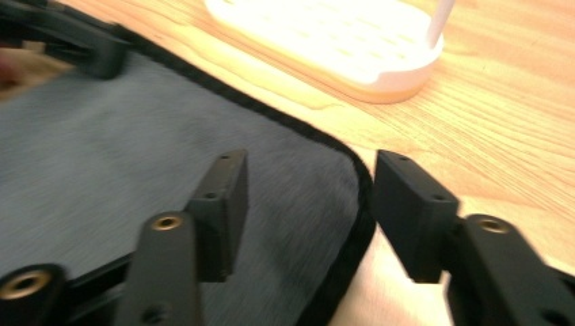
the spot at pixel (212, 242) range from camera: 72 millimeters
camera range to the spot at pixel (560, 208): 137 millimeters
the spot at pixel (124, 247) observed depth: 107 millimeters
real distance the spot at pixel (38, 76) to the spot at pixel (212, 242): 195 millimeters
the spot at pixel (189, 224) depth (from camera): 67 millimeters
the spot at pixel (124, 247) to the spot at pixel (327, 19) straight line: 179 millimeters
